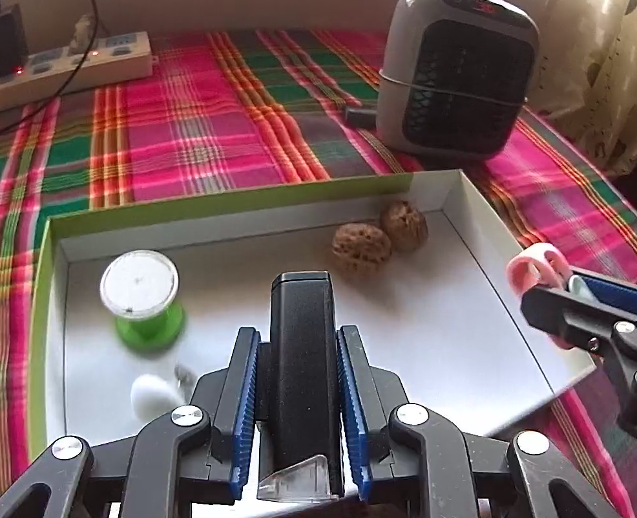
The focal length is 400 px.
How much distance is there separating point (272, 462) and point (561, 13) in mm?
814

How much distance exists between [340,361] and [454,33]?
0.23 meters

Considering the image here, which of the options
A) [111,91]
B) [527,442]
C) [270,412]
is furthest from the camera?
[111,91]

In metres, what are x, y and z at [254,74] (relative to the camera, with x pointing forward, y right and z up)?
(0.359, -0.062, 0.181)

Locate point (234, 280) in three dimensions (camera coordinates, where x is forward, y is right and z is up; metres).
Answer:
(0.200, -0.042, -0.011)

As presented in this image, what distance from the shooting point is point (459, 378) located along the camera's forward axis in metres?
0.18

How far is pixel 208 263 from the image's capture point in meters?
0.20

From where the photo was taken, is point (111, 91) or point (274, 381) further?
point (111, 91)

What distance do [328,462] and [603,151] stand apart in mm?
869

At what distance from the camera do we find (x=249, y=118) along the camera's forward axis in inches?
11.89

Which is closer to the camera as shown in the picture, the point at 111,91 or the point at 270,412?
the point at 270,412

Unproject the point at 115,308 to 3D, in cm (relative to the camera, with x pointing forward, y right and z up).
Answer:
(14.4, -8.1, -2.1)

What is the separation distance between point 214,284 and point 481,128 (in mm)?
223

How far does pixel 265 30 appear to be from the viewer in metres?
0.45

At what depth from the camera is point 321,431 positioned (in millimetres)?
91

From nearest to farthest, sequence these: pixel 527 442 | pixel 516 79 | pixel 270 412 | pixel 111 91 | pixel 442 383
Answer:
pixel 527 442
pixel 270 412
pixel 442 383
pixel 516 79
pixel 111 91

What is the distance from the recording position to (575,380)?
0.16 m

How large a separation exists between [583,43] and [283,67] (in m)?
0.58

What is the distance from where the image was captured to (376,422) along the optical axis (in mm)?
78

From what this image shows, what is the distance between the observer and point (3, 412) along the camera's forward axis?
131 mm

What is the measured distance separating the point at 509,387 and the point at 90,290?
222 mm

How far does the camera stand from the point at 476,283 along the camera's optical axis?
0.23m

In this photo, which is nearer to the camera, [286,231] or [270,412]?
[270,412]
